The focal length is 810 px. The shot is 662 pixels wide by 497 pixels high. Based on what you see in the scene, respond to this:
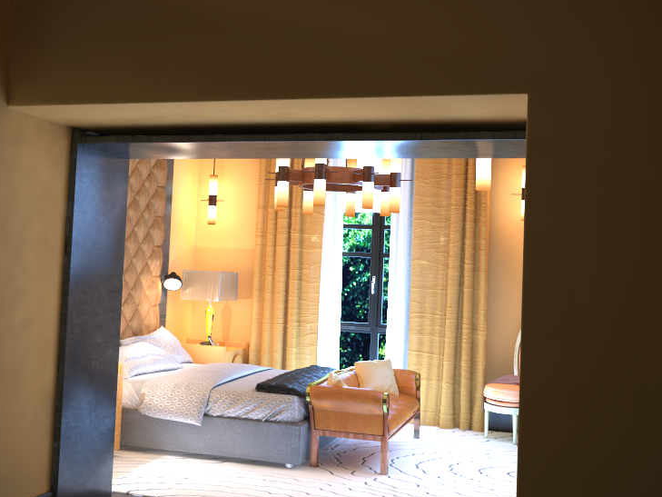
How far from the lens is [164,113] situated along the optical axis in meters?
3.95

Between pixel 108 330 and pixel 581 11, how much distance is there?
319 cm

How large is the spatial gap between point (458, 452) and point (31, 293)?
396 centimetres

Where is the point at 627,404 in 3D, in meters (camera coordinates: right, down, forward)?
(1.13, 0.60, 3.12)

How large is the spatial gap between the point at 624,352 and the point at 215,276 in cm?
541

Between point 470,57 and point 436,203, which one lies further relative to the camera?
point 436,203

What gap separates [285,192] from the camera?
20.4 feet

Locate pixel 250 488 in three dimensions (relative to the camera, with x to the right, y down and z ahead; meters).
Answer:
(-0.53, 1.58, 5.34)

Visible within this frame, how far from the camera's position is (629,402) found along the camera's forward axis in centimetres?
312

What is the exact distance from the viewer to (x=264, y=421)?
5974 mm

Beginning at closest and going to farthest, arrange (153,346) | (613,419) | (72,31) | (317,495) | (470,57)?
1. (613,419)
2. (470,57)
3. (72,31)
4. (317,495)
5. (153,346)

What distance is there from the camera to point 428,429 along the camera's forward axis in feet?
25.4

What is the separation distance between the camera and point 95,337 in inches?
185

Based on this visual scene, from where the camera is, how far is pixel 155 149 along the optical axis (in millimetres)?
4561

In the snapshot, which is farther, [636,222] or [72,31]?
[72,31]

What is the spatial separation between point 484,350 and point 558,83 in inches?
192

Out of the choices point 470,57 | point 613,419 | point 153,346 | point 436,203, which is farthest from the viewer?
point 436,203

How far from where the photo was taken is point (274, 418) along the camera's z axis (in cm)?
595

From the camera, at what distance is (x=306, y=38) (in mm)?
3531

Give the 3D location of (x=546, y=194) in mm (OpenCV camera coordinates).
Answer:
(859, -215, 3233)

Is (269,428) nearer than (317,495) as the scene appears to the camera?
No

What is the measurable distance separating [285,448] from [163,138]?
8.74 feet

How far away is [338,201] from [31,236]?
452 cm
